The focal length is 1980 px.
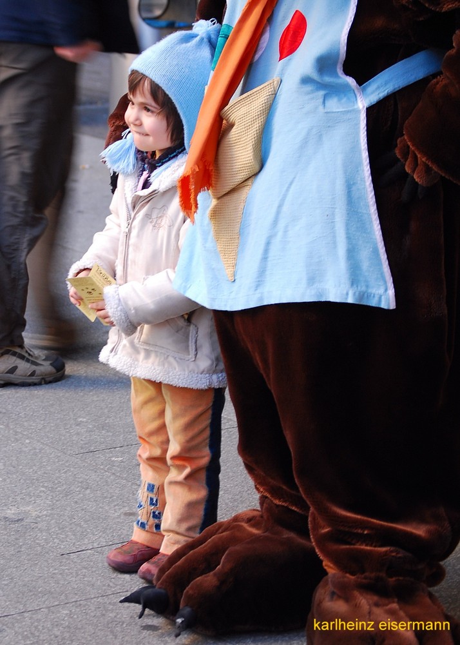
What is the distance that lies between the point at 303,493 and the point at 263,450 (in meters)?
0.39

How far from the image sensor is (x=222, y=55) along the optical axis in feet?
15.5

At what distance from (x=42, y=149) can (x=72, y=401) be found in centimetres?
111

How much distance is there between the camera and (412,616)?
4.49m

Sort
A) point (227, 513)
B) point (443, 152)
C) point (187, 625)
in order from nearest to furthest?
point (443, 152), point (187, 625), point (227, 513)

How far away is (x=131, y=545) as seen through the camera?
19.5 ft

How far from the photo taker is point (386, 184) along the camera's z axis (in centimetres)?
439

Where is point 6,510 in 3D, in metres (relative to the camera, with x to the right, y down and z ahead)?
(-0.74, 0.62, 6.55)

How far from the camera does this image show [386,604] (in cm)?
452

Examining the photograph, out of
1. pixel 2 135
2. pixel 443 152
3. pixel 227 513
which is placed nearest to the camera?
pixel 443 152

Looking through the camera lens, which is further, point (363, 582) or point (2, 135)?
point (2, 135)

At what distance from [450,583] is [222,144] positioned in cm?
160

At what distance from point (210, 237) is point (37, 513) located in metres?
1.90

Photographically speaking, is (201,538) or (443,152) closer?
(443,152)

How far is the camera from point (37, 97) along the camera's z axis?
8.53m

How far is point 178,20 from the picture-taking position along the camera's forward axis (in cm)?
1445

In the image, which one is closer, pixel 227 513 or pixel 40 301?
pixel 227 513

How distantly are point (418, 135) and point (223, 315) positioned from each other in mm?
955

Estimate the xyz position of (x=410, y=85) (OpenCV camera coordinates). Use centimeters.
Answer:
(40, -52, 439)

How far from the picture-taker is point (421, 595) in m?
4.60

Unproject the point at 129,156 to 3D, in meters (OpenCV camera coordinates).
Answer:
(-0.30, -0.49, 5.87)

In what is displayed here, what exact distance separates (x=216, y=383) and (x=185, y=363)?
10 centimetres

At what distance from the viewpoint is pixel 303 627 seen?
5.21 m
